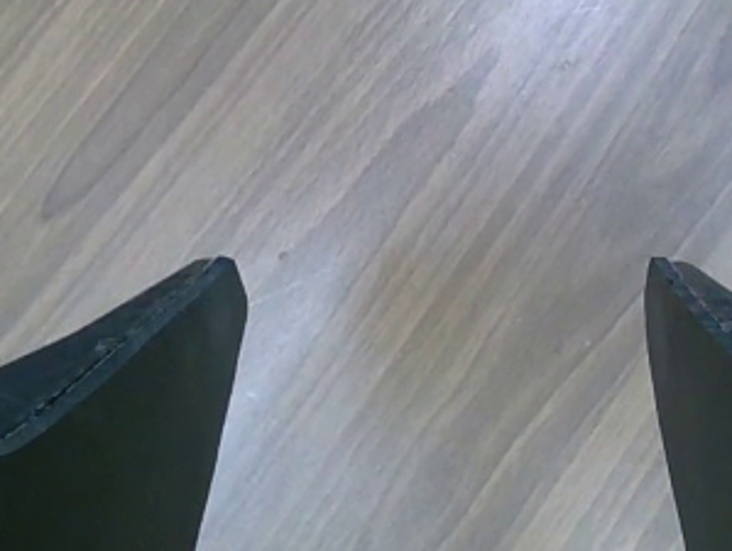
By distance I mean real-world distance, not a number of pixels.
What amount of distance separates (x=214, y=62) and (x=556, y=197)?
11.7 centimetres

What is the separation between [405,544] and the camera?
305 mm

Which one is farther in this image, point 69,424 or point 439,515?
point 439,515

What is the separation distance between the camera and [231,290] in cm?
15.1

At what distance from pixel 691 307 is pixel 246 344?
0.208 metres

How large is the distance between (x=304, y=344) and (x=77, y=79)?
111mm

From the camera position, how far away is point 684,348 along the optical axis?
0.394 feet

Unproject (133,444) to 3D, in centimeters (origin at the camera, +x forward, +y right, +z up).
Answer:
(11.0, -2.5, -1.8)

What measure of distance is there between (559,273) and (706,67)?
0.082 metres

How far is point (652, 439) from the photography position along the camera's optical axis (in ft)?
0.975

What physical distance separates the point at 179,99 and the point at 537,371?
0.142m

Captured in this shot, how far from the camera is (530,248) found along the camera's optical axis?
0.983ft

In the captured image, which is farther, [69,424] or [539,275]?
[539,275]

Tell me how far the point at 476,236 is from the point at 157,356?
0.195 m

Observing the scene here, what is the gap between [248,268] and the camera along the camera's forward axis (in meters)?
0.308

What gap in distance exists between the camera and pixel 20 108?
314mm

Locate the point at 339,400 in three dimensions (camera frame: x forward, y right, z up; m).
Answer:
(0.306, -0.007, -0.038)

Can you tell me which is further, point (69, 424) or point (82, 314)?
point (82, 314)

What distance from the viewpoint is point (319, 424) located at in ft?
1.005

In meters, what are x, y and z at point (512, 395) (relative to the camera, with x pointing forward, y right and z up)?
(0.301, 0.046, -0.037)

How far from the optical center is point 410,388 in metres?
0.304
